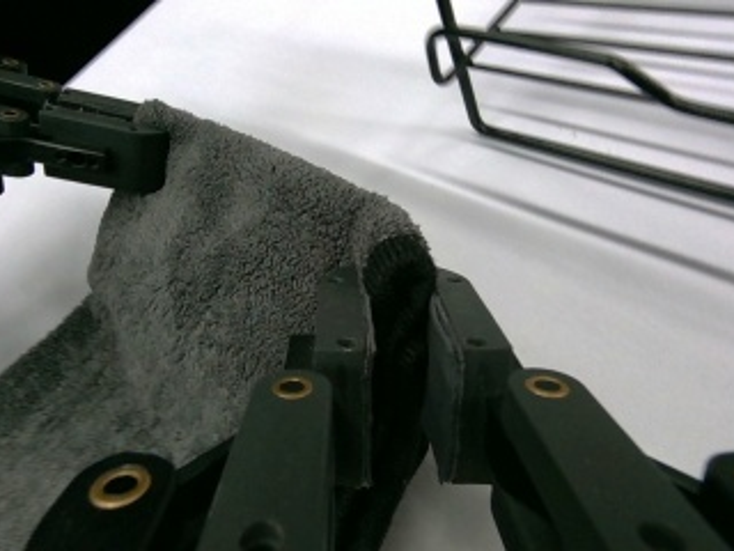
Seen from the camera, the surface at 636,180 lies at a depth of 165 mm.
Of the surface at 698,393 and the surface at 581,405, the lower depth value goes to the surface at 581,405.
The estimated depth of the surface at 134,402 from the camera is 173 mm.
